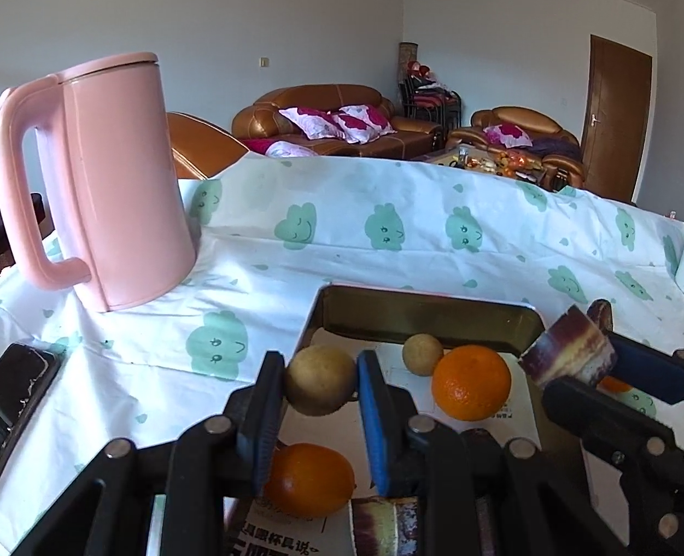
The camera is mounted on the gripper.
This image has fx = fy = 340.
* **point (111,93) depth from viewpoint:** 6.9 inches
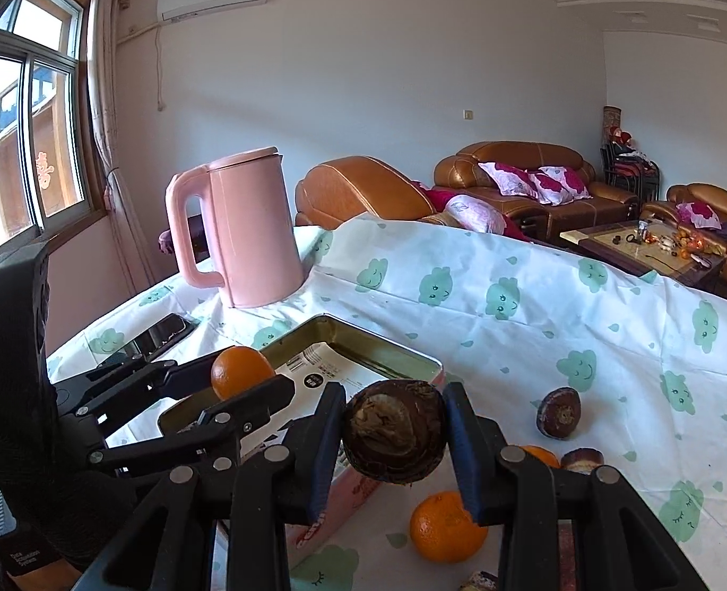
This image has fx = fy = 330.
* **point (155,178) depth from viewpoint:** 74.0 inches
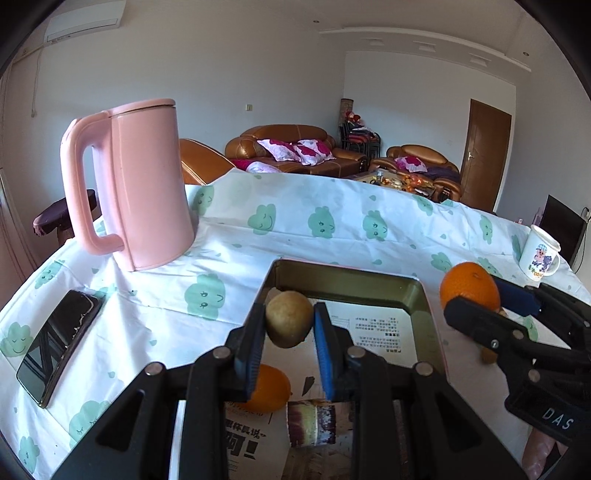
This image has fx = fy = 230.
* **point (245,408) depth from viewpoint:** 4.6 inches
